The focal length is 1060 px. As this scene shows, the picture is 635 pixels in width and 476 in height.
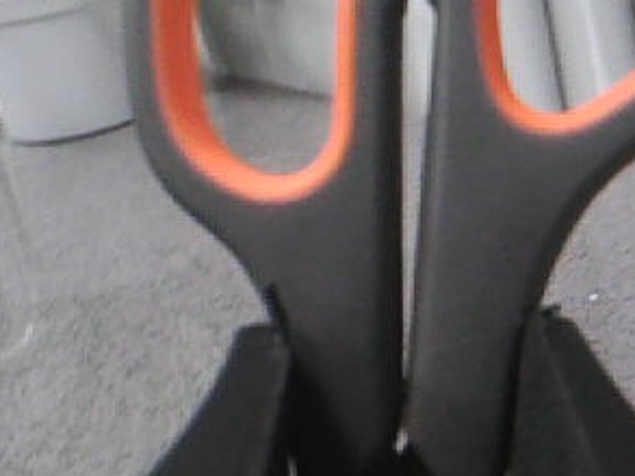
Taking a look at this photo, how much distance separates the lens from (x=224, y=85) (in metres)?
1.014

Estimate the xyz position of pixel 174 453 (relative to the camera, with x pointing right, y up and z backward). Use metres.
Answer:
(-0.011, -0.017, -0.091)

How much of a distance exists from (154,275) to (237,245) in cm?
49.7

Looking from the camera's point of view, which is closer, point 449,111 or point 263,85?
point 449,111

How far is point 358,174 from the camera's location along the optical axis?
0.358 ft

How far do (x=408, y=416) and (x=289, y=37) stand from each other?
0.814m

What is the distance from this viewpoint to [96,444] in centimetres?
44.9

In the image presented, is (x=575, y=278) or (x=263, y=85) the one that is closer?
(x=575, y=278)

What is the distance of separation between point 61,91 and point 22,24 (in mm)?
63

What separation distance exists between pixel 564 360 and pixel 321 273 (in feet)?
0.085

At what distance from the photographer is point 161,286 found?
1.927 ft

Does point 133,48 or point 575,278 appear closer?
point 133,48

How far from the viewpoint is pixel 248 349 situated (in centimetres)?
10.9

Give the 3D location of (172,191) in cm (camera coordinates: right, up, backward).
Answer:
(-1.6, 0.5, -11.6)

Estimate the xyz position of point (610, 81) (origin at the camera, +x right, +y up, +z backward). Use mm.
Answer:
(171, 91, -603)

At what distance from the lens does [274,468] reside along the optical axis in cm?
9.2

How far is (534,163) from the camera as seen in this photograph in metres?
0.107

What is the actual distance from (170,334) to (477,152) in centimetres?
43.4

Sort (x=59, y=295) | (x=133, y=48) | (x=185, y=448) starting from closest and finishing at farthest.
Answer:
(x=185, y=448) < (x=133, y=48) < (x=59, y=295)

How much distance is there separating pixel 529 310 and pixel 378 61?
3.0 centimetres

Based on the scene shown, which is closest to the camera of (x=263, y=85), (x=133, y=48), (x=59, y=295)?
(x=133, y=48)

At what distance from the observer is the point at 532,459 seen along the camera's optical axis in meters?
0.100

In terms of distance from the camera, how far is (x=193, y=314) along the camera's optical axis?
542 mm
